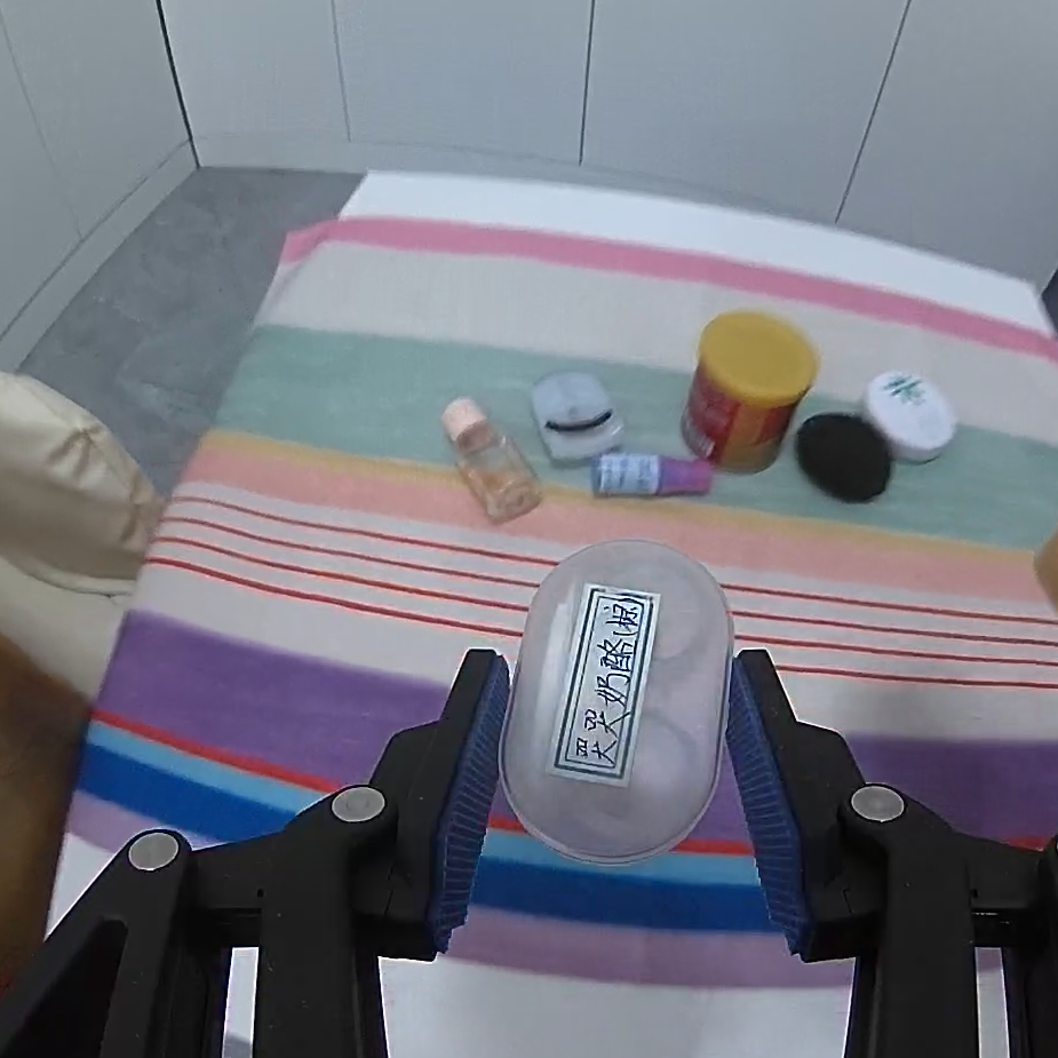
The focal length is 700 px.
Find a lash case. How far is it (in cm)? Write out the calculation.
Pixel: (577, 414)
Opposite edges: (540, 434), (608, 399)
Size in pixels = sqrt((608 - 540)^2 + (434 - 399)^2) = 76 px
Physical size ≈ 4.0 cm
Distance from the camera = focal length * physical size / size in pixels = 700 * 4.0 / 76 = 36.8 cm
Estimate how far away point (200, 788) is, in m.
0.240
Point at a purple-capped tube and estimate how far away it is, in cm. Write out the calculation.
Pixel: (653, 474)
Opposite edges: (590, 473), (712, 478)
Size in pixels = sqrt((712 - 590)^2 + (478 - 473)^2) = 122 px
Physical size ≈ 6.0 cm
Distance from the camera = focal length * physical size / size in pixels = 700 * 6.0 / 122 = 34.4 cm
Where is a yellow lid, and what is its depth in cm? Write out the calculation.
Pixel: (748, 397)
Opposite edges: (702, 332), (811, 386)
Size in pixels = sqrt((811 - 702)^2 + (386 - 332)^2) = 122 px
Physical size ≈ 5.6 cm
Distance from the camera = focal length * physical size / size in pixels = 700 * 5.6 / 122 = 32.1 cm
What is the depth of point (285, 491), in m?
0.323
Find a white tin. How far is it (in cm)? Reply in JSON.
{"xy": [911, 414], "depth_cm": 36.9}
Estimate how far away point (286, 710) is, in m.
0.265
